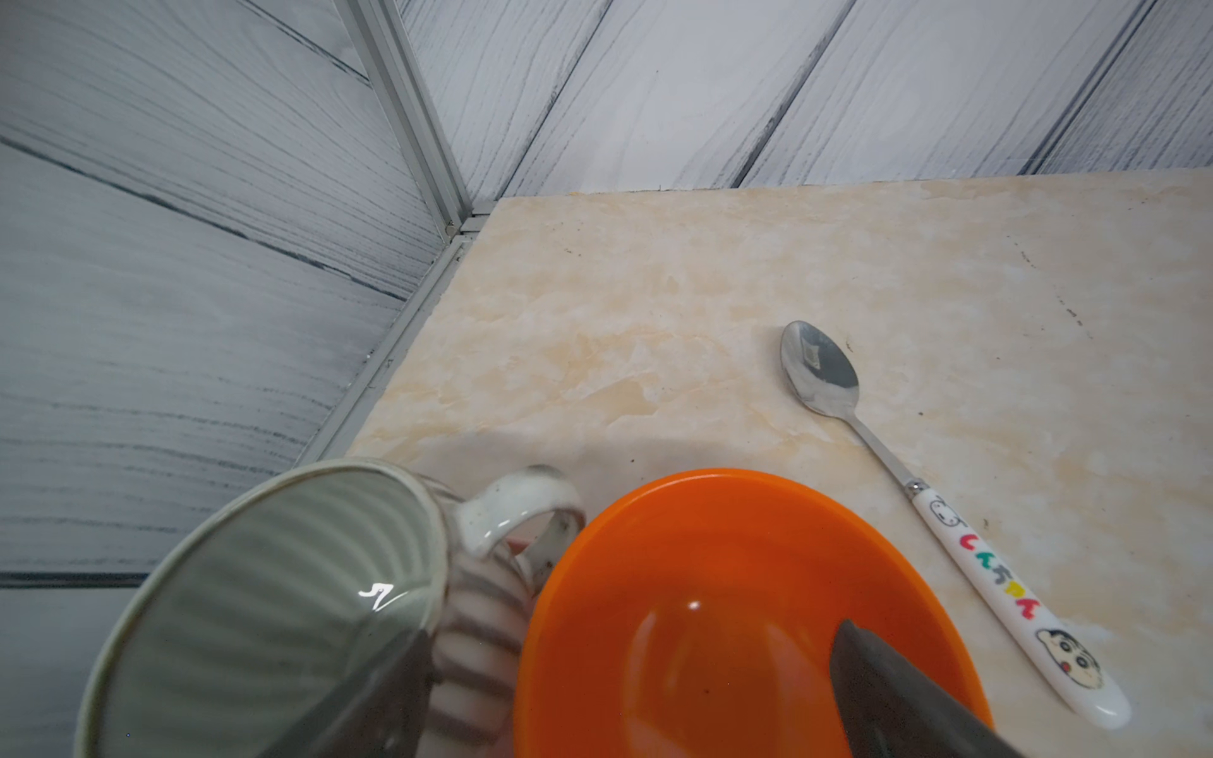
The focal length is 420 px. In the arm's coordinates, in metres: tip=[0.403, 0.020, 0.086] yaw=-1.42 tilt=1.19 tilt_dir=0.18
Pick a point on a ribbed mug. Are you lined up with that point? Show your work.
Ribbed mug: pixel (275, 592)
Spot straight below the gripper: (638, 691)
Gap right in the image ≈ -0.105 m
Gap up in the image ≈ 0.019 m
Image right, in the arm's axes = (cos(yaw), sin(yaw)) = (cos(-1.42), sin(-1.42)) = (0.150, -0.989)
Image up, in the arm's axes = (-sin(yaw), cos(yaw)) = (0.989, 0.150)
Move = gap right × image right + gap up × image up = -0.105 × (0.150, -0.989) + 0.019 × (0.989, 0.150) = (0.003, 0.107) m
New position = tip + move = (0.403, 0.020) + (0.003, 0.107) = (0.406, 0.127) m
Length of the move = √(0.003² + 0.107²) = 0.107 m
Lined up (within 0.02 m)? 0.107 ≥ 0.02, so no
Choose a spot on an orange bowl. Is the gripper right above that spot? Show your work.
Orange bowl: pixel (690, 592)
Spot straight below the gripper: (638, 691)
Gap right in the image ≈ 0.019 m
Gap up in the image ≈ 0.028 m
Image right, in the arm's axes = (cos(yaw), sin(yaw)) = (cos(-1.42), sin(-1.42)) = (0.150, -0.989)
Image up, in the arm's axes = (-sin(yaw), cos(yaw)) = (0.989, 0.150)
Move = gap right × image right + gap up × image up = 0.019 × (0.150, -0.989) + 0.028 × (0.989, 0.150) = (0.031, -0.015) m
New position = tip + move = (0.403, 0.020) + (0.031, -0.015) = (0.434, 0.005) m
Length of the move = √(0.031² + (-0.015)²) = 0.034 m
Lined up (within 0.02 m)? 0.034 ≥ 0.02, so no
